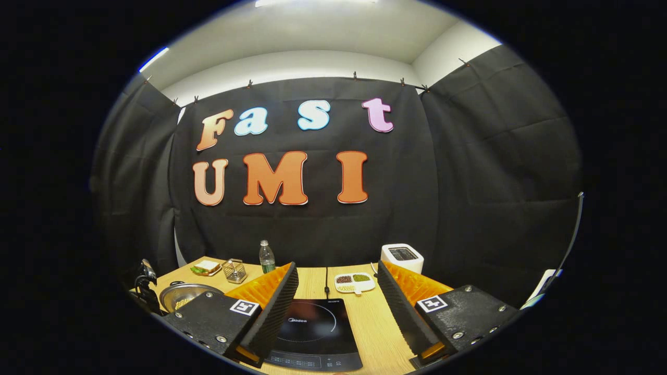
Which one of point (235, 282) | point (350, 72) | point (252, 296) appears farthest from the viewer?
point (350, 72)

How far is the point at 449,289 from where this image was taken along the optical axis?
0.07 meters

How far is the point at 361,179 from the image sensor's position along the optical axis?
0.85 m

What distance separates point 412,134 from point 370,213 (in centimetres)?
60.4

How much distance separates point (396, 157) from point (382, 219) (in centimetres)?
39.9

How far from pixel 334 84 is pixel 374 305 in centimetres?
129.2

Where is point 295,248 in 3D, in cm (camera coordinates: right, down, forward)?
(-20.7, 34.0, 81.2)

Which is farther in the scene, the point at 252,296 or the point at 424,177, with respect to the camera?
the point at 424,177

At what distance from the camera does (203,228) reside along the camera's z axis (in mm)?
767

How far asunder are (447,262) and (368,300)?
2.042 ft

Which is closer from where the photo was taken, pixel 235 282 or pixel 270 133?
pixel 235 282

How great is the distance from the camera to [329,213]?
2.738ft

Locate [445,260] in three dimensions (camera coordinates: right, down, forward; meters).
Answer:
(0.649, 0.464, 0.740)

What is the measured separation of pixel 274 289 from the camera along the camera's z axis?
0.313 ft

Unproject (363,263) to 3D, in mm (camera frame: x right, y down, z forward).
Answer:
(155, 451, 833)

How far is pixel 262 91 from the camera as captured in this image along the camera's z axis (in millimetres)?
840

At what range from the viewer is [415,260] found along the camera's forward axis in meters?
0.43

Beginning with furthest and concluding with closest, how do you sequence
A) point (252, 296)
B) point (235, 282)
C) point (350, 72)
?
point (350, 72), point (235, 282), point (252, 296)

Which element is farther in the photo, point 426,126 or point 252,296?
point 426,126

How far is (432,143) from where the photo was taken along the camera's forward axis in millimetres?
893

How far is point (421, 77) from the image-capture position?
0.94 m

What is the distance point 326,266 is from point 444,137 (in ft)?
3.60

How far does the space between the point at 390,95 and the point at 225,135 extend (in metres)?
1.10
